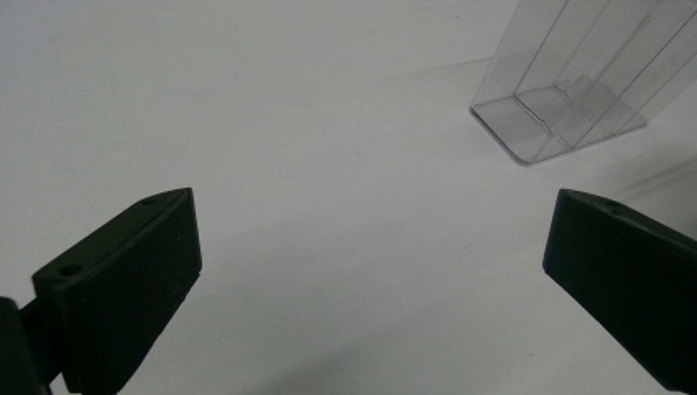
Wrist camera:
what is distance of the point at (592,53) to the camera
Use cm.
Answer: 17.3 cm
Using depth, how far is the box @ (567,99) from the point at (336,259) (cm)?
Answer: 15.1 cm
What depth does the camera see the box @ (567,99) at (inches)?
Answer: 7.5 in
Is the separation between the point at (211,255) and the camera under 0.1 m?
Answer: No
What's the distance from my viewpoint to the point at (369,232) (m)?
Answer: 0.181 m
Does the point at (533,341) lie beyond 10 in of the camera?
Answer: No
